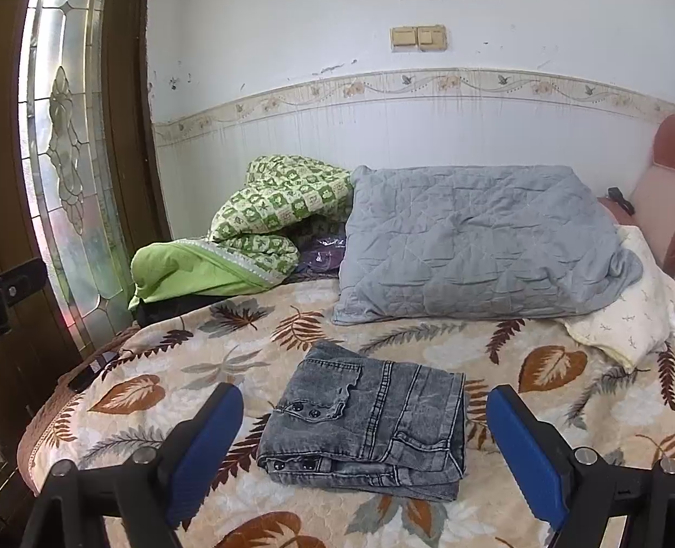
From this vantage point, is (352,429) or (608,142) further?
(608,142)

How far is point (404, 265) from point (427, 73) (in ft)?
2.167

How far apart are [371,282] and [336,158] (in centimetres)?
56.6

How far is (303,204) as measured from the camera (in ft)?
2.637

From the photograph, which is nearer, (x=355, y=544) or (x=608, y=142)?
(x=355, y=544)

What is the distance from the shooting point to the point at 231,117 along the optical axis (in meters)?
1.106

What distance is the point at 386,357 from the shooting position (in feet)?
1.874

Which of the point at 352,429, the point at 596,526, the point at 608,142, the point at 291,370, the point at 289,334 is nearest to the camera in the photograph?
the point at 596,526

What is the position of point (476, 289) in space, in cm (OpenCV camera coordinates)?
(26.2, 2.7, 58.8)

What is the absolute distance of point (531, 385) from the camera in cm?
44.1

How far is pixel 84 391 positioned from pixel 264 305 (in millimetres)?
470

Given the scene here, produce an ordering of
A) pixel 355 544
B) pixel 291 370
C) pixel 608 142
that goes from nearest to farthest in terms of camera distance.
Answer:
1. pixel 355 544
2. pixel 291 370
3. pixel 608 142

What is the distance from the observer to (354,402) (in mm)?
398

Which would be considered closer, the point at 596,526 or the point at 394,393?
the point at 596,526

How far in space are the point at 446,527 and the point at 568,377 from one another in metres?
0.342

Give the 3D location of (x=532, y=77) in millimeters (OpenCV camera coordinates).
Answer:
(584, -624, 767)

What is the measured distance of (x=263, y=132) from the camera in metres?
1.096

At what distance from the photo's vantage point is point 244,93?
1.055m

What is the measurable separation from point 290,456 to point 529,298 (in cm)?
50.2

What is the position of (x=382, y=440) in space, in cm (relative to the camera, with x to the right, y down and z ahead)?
(4.8, 18.4, 33.4)

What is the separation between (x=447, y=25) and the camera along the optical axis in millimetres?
785

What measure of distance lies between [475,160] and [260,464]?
0.975 meters

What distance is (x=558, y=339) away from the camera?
1.737 feet
